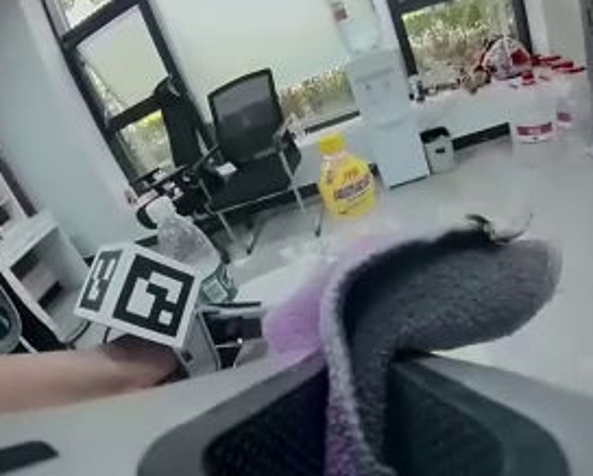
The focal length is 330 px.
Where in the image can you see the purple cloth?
[410,317]

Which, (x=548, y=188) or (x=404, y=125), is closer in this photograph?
(x=548, y=188)

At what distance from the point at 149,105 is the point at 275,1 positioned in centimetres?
135.5

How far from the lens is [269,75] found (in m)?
1.851

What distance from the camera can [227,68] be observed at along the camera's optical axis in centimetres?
234.4

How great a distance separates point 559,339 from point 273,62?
2.416m

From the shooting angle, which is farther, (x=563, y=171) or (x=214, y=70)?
(x=214, y=70)

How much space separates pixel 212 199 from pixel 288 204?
0.716m

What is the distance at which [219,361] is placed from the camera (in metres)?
0.284

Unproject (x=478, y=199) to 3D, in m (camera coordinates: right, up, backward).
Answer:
(0.960, 0.185, -1.559)

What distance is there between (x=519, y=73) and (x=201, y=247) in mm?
2291

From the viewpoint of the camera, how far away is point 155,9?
213.4cm

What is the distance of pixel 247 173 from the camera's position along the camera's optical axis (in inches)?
81.46

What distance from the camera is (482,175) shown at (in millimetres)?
1700

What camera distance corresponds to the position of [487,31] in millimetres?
1816

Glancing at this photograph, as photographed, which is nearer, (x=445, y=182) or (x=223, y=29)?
(x=445, y=182)

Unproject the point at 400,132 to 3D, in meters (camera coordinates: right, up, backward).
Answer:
(0.603, 0.621, -1.795)

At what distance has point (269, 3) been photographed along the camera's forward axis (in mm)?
2019
